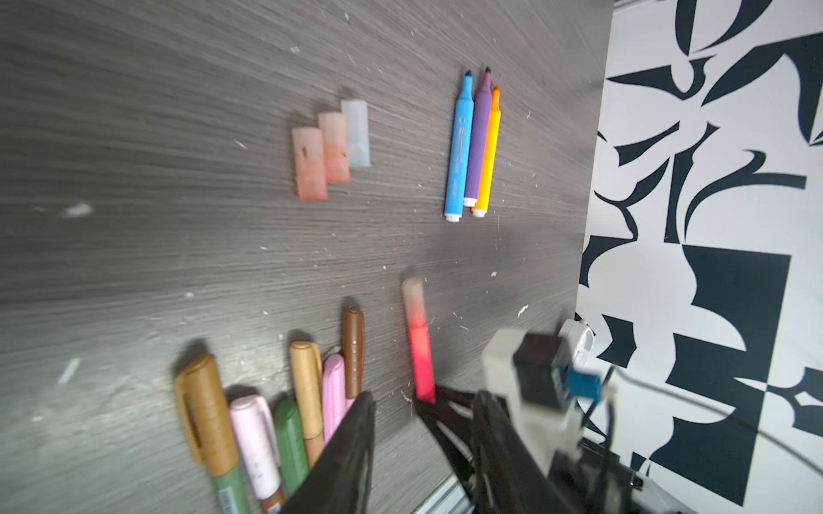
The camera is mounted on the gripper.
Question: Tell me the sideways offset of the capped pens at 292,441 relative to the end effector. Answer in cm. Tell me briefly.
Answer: From here, 7.4 centimeters left.

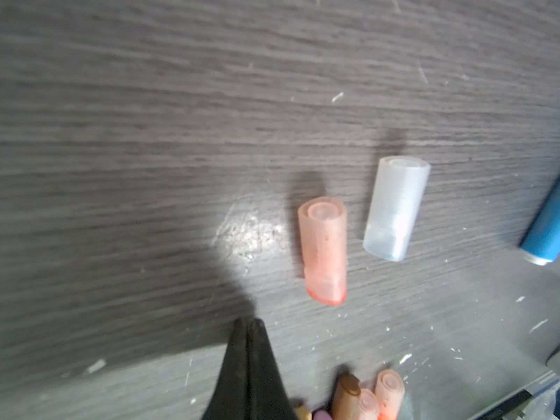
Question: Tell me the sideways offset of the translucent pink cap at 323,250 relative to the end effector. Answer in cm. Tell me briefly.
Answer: From here, 2.7 centimeters right.

